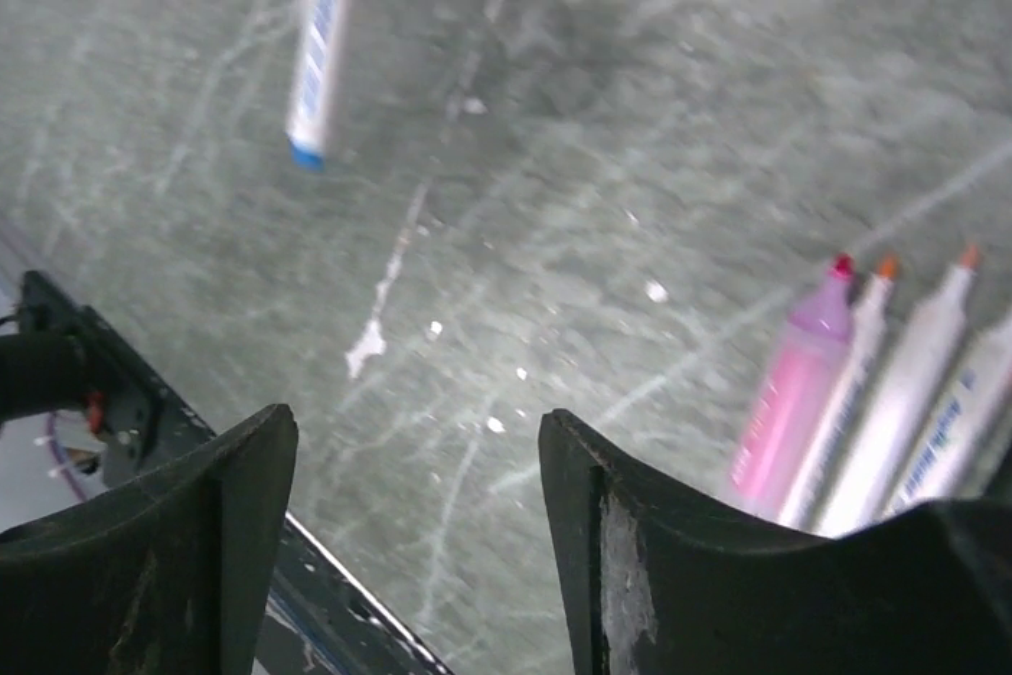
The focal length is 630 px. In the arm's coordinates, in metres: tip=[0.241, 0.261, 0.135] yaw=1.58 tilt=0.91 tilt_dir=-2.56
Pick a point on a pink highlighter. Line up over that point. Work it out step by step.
Pink highlighter: pixel (813, 342)
Where the gripper would land: (608, 351)
Gap right in the picture ≈ 0.073 m
Gap up in the picture ≈ 0.012 m
Picture right, in the arm's axes = (cos(yaw), sin(yaw)) = (cos(1.58), sin(1.58)) = (-0.009, 1.000)
Picture up, in the arm's axes = (-sin(yaw), cos(yaw)) = (-1.000, -0.009)
Move = gap right · picture right + gap up · picture up = 0.073 · (-0.009, 1.000) + 0.012 · (-1.000, -0.009) = (-0.013, 0.073) m
Goal = tip + move = (0.241, 0.261) + (-0.013, 0.073) = (0.228, 0.334) m
Distance to move = √((-0.013)² + 0.073²) = 0.074 m
Lined up before moving (within 0.02 m)? 0.074 ≥ 0.02, so no
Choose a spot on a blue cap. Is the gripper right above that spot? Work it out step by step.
Blue cap: pixel (304, 155)
Where the gripper would land: (608, 351)
Gap right in the picture ≈ -0.064 m
Gap up in the picture ≈ 0.070 m
Picture right, in the arm's axes = (cos(yaw), sin(yaw)) = (cos(1.58), sin(1.58)) = (-0.009, 1.000)
Picture up, in the arm's axes = (-sin(yaw), cos(yaw)) = (-1.000, -0.009)
Move = gap right · picture right + gap up · picture up = -0.064 · (-0.009, 1.000) + 0.070 · (-1.000, -0.009) = (-0.069, -0.065) m
Goal = tip + move = (0.241, 0.261) + (-0.069, -0.065) = (0.172, 0.196) m
Distance to move = √((-0.069)² + (-0.065)²) = 0.095 m
Lined up (within 0.02 m)? 0.095 ≥ 0.02, so no
